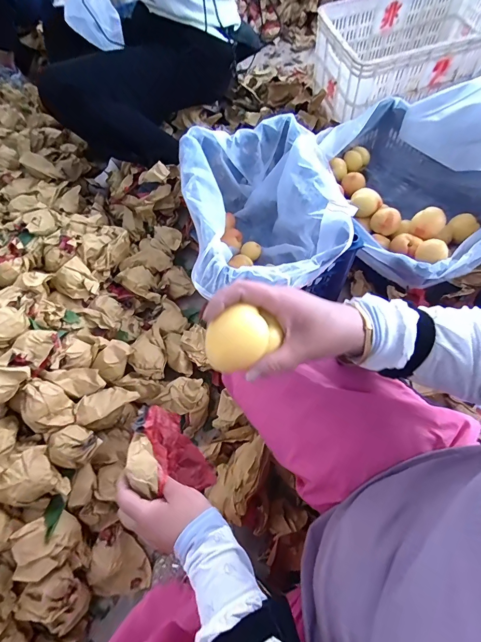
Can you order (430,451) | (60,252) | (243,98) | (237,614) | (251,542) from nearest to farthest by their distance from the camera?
1. (237,614)
2. (430,451)
3. (251,542)
4. (60,252)
5. (243,98)

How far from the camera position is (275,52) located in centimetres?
142.9

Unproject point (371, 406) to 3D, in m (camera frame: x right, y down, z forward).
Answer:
(0.160, 0.104, 0.393)

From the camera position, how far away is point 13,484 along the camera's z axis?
541 millimetres

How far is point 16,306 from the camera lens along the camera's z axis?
2.217ft

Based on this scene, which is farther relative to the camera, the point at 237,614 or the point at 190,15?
the point at 190,15

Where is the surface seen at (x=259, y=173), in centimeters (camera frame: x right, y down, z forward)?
(5.3, -41.8, 91.3)

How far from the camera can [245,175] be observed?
907 millimetres

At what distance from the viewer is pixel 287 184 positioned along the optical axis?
2.580 feet

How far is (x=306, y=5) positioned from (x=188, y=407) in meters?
1.73

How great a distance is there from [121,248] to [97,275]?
9.3cm

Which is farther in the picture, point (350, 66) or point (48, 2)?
point (48, 2)

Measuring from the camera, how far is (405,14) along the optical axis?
1018 millimetres

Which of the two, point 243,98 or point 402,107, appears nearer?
point 402,107

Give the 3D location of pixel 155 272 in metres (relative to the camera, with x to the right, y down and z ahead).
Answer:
(-0.229, -0.131, 0.872)

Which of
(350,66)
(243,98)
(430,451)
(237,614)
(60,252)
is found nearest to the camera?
(237,614)

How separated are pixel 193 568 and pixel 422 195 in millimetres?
1024

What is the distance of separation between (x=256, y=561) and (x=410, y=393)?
1.548 ft

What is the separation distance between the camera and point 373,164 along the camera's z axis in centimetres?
98.2

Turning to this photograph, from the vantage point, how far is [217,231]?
0.71 m

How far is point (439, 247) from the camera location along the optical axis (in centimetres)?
74.6

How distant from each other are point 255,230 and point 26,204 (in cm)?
66.3

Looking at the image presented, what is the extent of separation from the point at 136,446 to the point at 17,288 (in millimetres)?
513
